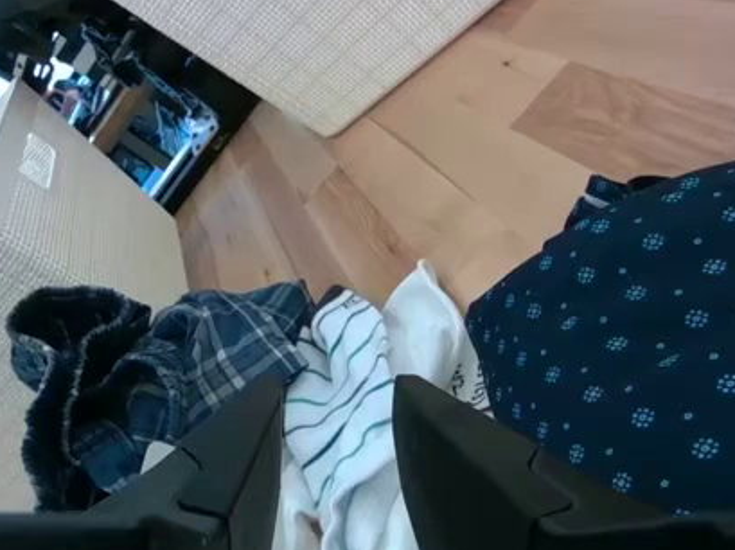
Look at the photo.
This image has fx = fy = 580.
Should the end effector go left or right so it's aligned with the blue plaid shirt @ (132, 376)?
Left.

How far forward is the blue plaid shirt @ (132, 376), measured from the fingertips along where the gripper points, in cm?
Approx. 17 centimeters.

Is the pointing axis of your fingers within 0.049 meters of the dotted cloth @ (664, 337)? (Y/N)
N.

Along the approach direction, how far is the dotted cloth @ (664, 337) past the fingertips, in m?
Approx. 0.04 meters.

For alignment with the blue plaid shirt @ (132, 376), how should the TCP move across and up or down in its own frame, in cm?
Left 9 centimeters, down 8 centimeters.

